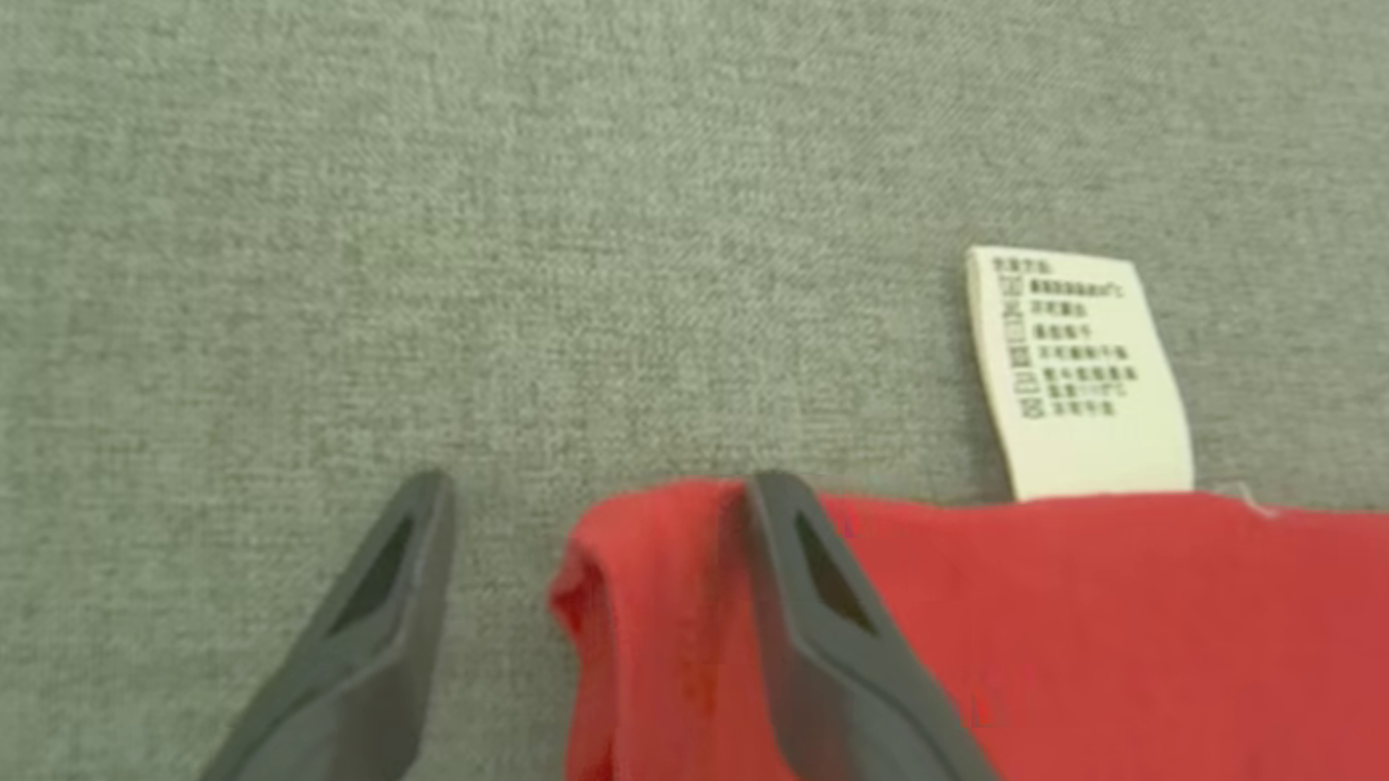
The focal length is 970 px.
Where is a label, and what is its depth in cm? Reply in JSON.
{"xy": [1077, 374], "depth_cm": 11.3}
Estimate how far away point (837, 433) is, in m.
0.11
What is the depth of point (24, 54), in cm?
9.9
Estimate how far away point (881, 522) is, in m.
0.11
